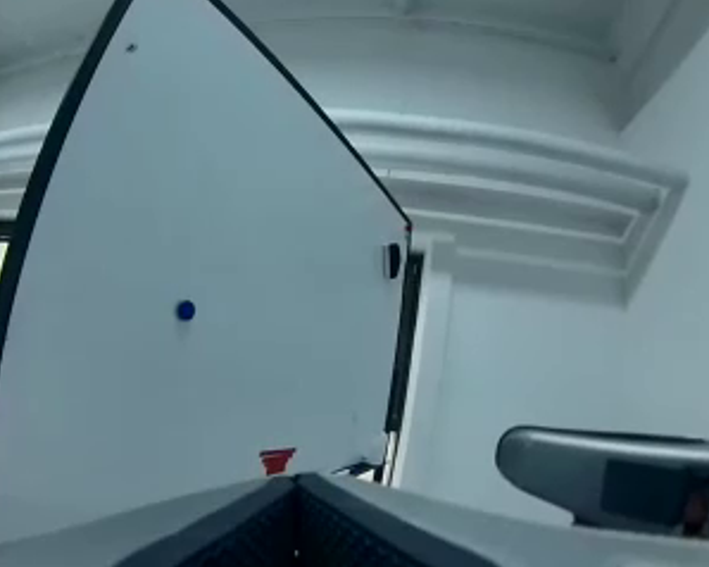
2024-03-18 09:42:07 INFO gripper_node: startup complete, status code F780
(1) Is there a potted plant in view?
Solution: No, there isn't one.
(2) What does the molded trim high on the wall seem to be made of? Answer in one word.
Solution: Plaster
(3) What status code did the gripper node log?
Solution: The gripper node logged status code F780.
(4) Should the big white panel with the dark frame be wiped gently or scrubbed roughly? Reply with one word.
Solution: Gently
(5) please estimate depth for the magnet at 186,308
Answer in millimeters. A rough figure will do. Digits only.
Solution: 509
